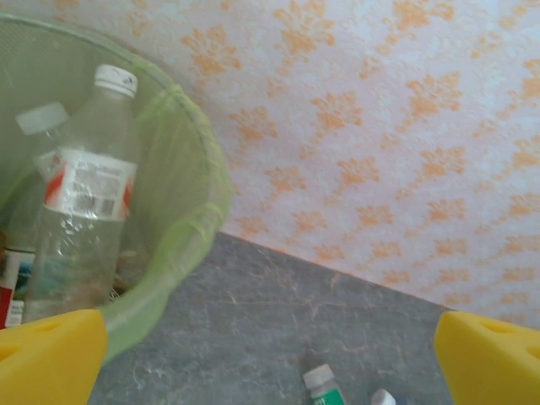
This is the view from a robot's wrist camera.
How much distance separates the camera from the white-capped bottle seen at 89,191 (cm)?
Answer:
25 centimeters.
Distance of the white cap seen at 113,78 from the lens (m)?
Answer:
0.26 meters.
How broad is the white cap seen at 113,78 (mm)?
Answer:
17 millimeters.
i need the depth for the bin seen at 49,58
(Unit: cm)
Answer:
28 centimeters.
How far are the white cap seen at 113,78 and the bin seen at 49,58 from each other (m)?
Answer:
0.07 meters.
